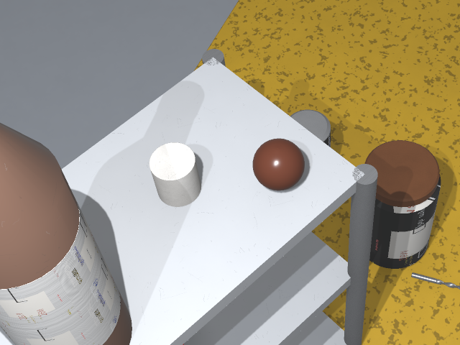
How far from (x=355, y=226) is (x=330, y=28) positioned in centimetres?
56.7

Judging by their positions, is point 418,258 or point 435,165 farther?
point 418,258

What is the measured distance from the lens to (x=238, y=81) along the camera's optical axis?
693 millimetres

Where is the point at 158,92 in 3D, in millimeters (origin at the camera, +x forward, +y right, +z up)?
(2266, -200, 224)

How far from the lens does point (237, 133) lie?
2.173ft

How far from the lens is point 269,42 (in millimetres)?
1180

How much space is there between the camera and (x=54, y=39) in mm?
2424

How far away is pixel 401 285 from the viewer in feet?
3.096

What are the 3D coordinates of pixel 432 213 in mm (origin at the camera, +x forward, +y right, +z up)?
(877, 219, -44)

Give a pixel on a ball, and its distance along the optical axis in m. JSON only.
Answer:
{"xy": [278, 164], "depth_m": 0.597}

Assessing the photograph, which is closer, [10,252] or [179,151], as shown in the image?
[10,252]

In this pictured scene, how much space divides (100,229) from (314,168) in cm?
17.3

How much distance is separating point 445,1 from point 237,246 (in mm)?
734

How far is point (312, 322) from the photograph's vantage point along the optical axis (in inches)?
35.92

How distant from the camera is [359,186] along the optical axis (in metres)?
0.628

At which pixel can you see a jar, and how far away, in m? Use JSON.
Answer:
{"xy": [402, 203], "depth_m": 0.837}

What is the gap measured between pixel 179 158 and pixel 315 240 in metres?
0.229

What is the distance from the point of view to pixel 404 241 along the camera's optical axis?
89.7 centimetres

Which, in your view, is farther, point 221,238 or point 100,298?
point 221,238
